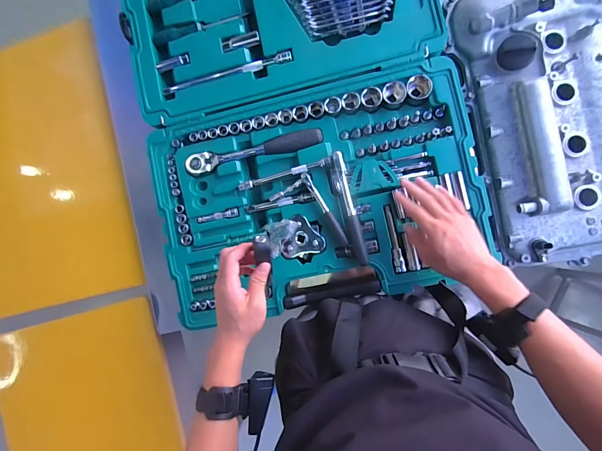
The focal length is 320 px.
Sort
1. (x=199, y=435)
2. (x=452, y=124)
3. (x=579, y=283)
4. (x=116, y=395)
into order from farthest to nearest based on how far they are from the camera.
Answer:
1. (x=579, y=283)
2. (x=116, y=395)
3. (x=452, y=124)
4. (x=199, y=435)

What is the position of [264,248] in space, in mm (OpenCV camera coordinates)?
(-47, 30, 416)

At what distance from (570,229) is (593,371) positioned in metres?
0.278

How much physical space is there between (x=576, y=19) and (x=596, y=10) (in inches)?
0.97

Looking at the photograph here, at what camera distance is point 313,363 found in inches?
16.24

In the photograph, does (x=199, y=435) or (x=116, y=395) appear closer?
(x=199, y=435)

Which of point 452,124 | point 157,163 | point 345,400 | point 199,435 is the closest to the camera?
point 345,400

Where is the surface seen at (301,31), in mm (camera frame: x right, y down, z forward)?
(0, -344, 573)

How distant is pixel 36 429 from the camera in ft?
2.241

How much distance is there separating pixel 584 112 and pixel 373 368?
0.540 metres

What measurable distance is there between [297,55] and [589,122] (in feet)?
1.621

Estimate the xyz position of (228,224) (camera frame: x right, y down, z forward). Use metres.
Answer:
(-0.127, -0.002, 0.571)

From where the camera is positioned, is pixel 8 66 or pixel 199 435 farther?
pixel 8 66

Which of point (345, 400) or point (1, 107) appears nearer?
point (345, 400)

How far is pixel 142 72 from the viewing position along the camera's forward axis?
23.81 inches

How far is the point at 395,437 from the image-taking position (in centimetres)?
27.2

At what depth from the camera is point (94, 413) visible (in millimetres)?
700

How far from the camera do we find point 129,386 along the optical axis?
2.364 ft

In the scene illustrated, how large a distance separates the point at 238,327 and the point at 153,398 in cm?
48.1

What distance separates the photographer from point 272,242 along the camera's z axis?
55.8cm

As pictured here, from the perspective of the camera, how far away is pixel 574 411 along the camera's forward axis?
34.7 centimetres

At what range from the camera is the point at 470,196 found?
533 mm

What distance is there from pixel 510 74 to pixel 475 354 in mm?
447
